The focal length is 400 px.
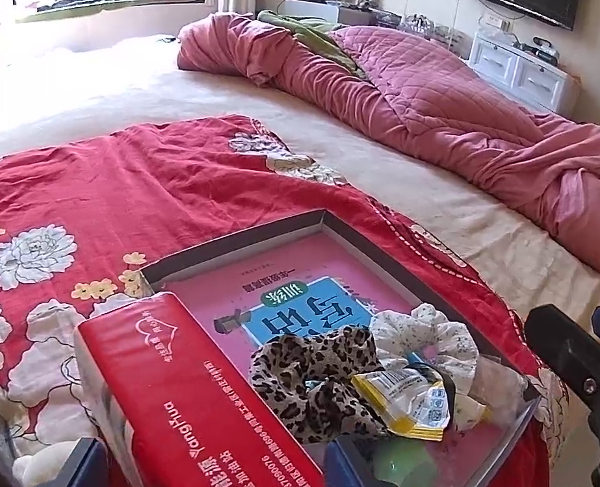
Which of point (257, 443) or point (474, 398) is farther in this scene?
point (474, 398)

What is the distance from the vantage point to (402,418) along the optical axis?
219 mm

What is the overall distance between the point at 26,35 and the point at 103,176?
245.9cm

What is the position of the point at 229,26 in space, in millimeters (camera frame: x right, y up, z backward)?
(-161, 629, -1009)

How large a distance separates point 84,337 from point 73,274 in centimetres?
18.5

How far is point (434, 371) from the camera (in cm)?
25.2

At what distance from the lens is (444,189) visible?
661 millimetres

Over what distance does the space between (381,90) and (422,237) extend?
515mm

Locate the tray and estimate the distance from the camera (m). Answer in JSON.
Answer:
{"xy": [491, 458], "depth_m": 0.250}

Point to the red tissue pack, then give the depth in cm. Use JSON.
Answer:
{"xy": [215, 458], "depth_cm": 15.3}

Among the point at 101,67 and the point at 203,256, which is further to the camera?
the point at 101,67

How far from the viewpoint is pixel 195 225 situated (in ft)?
1.409

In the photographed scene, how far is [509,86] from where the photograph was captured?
175.8 cm

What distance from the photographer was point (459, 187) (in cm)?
68.8

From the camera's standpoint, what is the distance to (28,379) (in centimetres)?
23.8

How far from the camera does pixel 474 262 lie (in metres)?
0.492

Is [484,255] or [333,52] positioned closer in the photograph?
[484,255]

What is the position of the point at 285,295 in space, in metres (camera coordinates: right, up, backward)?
(-0.014, -0.048, -0.365)

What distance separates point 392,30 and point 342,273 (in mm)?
1033
